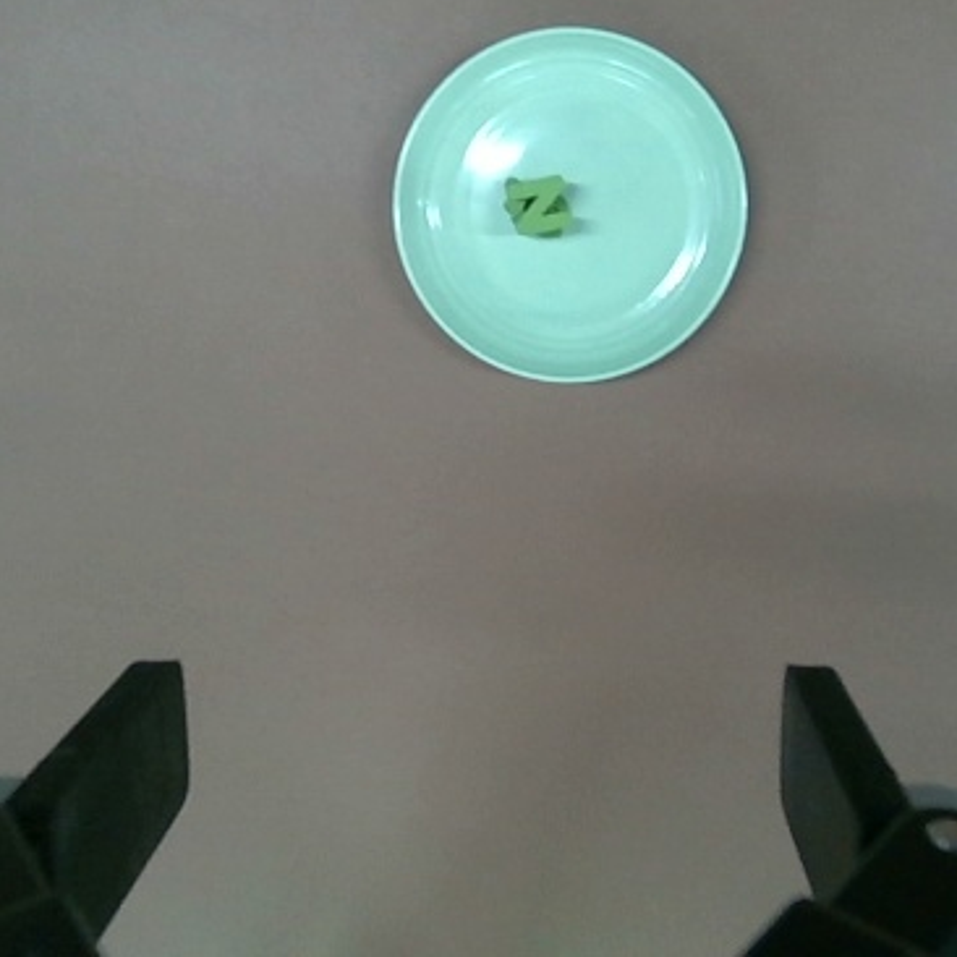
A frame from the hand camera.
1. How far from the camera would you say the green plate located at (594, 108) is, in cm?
58.8 cm
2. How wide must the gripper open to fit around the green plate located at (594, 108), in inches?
7.9 in
